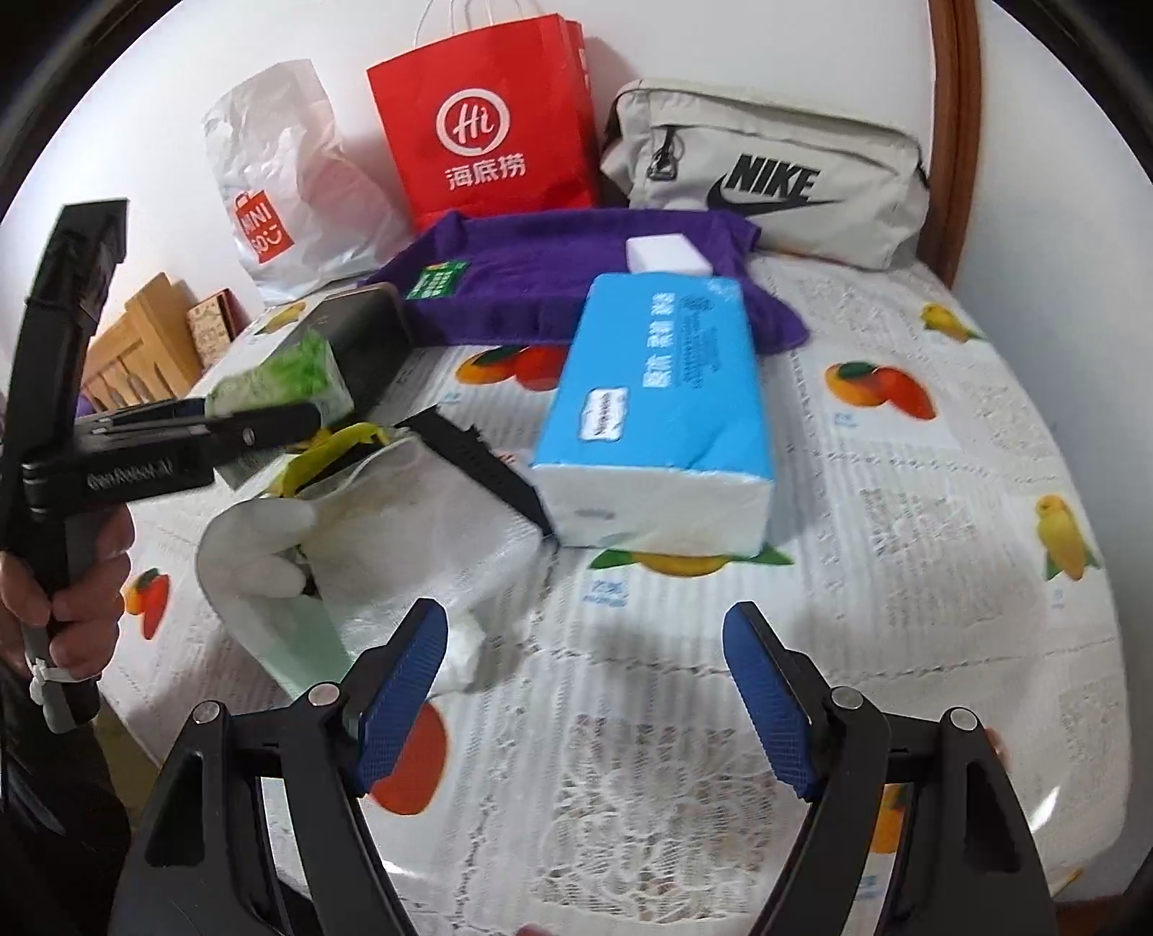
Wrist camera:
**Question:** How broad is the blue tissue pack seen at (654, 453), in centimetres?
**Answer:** 8.3 cm

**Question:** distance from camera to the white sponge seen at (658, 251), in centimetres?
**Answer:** 31.0 cm

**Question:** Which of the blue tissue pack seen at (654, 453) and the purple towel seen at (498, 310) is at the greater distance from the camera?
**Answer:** the purple towel

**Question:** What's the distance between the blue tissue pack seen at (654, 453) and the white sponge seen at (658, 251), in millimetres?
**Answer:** 238 mm

